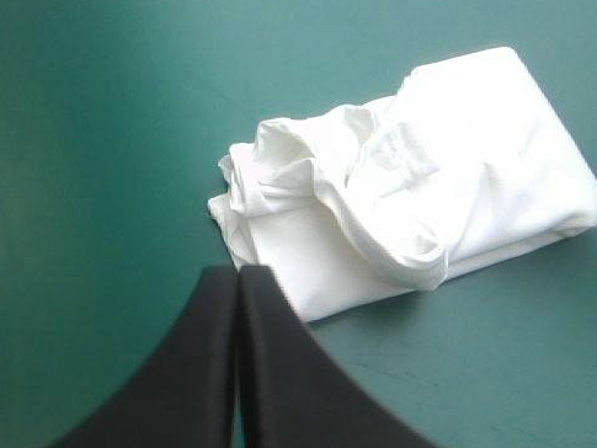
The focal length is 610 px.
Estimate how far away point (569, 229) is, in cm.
44.3
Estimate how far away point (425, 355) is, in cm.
41.7
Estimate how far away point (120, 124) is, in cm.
52.3
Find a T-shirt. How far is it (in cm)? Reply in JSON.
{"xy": [426, 192], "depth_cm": 43.9}
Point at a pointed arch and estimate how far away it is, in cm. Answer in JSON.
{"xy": [395, 234], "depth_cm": 40.9}
